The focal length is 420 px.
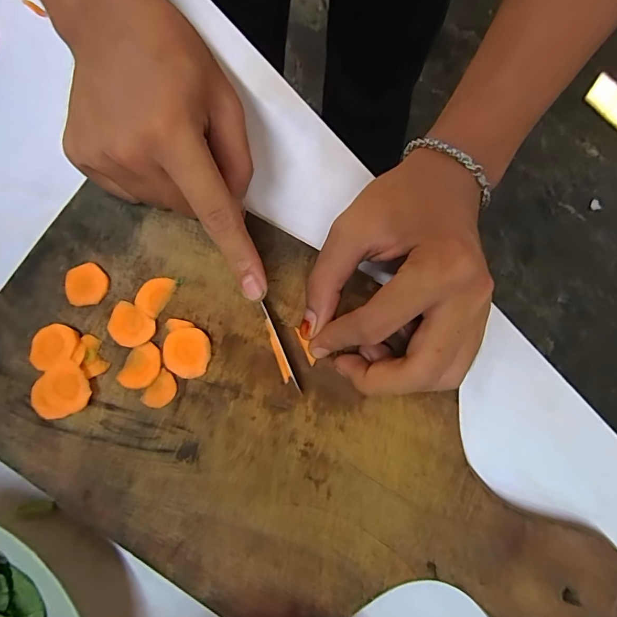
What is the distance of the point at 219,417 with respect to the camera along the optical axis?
0.226 meters

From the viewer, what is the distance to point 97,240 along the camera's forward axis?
25.0 cm

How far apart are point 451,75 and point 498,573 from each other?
1407 mm

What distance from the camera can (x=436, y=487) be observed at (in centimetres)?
22.2

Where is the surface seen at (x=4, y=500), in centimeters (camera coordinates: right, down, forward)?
(-17.1, 10.8, 22.1)

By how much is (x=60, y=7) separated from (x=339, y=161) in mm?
171

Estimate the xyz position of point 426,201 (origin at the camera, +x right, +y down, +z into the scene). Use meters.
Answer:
(0.058, -0.053, 0.214)

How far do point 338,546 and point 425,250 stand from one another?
0.510 feet

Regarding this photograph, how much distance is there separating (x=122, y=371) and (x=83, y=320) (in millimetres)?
41

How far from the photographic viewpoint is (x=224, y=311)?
0.242 meters

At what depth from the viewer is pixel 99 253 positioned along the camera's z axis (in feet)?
0.815

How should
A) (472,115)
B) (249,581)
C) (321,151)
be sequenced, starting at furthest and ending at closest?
(321,151)
(472,115)
(249,581)

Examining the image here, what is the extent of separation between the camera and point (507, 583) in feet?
0.694

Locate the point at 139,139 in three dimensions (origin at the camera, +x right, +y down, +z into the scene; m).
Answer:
(-0.077, -0.076, 0.188)

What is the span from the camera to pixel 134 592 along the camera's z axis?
21.5 cm

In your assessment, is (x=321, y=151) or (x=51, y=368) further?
(x=321, y=151)

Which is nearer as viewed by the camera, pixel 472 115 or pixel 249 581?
pixel 249 581

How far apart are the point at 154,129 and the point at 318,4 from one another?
1.369 meters

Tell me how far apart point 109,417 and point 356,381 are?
138mm

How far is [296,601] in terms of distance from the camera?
20.6 centimetres

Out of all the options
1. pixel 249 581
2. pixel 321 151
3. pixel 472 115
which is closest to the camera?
pixel 249 581

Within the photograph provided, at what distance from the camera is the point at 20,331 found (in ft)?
0.767

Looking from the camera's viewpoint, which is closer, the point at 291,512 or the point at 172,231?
the point at 291,512
